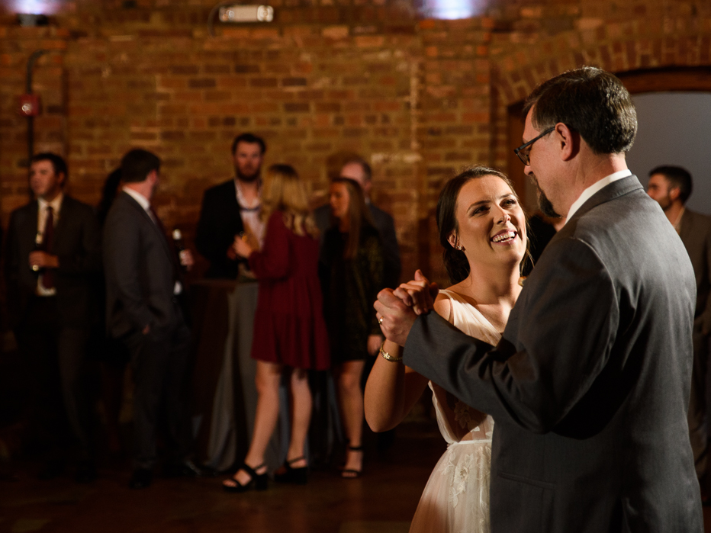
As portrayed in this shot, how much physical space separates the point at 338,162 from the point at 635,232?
14.8ft

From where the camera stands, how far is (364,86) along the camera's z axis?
5759 millimetres

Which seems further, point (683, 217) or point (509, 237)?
point (683, 217)

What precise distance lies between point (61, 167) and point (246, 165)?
3.78ft

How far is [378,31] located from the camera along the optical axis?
5.74 m

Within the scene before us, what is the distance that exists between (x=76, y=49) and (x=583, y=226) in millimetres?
5291

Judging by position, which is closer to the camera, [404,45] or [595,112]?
[595,112]

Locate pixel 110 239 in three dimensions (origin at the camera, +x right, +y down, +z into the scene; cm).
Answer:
(-138, -15, 437)

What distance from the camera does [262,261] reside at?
4.32 meters

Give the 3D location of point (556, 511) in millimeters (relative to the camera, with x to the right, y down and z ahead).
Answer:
(348, 425, 1355)

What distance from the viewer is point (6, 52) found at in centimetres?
572

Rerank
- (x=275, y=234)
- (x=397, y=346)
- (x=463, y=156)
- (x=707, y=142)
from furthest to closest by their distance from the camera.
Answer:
(x=707, y=142)
(x=463, y=156)
(x=275, y=234)
(x=397, y=346)

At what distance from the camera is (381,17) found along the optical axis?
573 cm

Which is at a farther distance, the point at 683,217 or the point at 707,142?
the point at 707,142

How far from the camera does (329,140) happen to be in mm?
5779

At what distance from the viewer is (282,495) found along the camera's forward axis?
4.26 meters

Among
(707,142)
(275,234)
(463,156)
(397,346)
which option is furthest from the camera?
(707,142)

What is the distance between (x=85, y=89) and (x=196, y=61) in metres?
0.86

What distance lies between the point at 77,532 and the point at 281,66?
354 cm

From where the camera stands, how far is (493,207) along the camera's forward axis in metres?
1.91

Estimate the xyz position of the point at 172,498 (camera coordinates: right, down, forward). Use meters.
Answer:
(-0.98, 1.24, 4.18)

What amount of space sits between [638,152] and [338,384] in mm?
4934

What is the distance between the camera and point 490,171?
2.02 m
